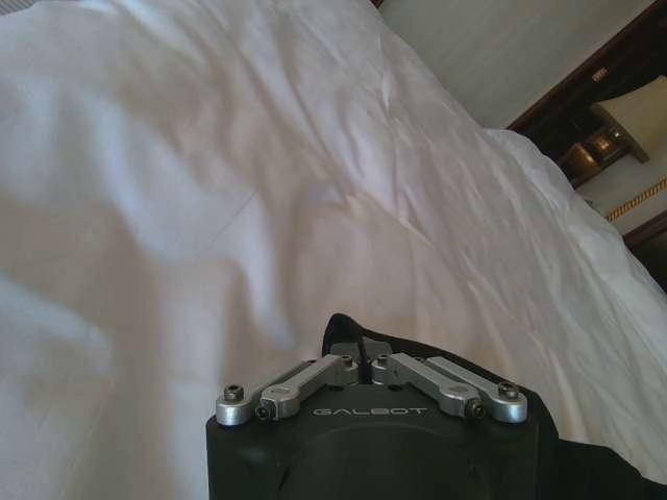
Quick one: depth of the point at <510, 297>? 20.2 inches
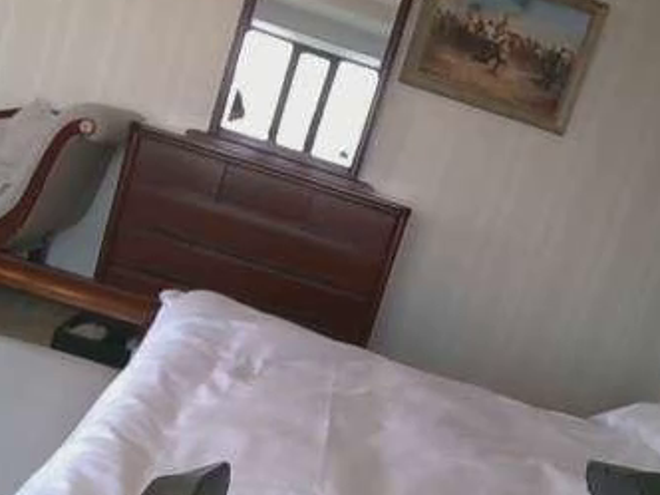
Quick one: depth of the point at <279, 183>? 125.4 inches
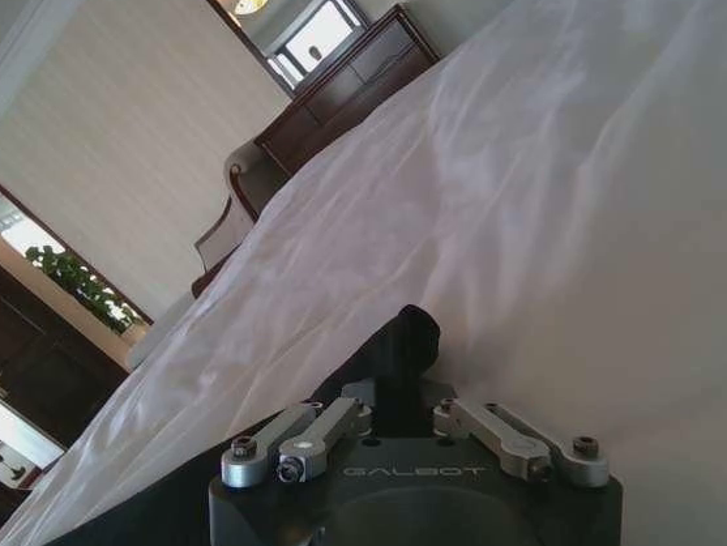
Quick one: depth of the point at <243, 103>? 139.9 inches
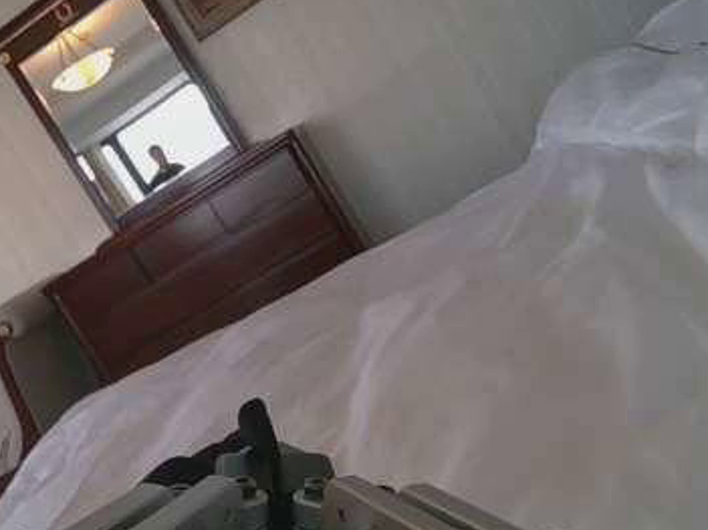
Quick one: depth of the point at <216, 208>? 114.5 inches
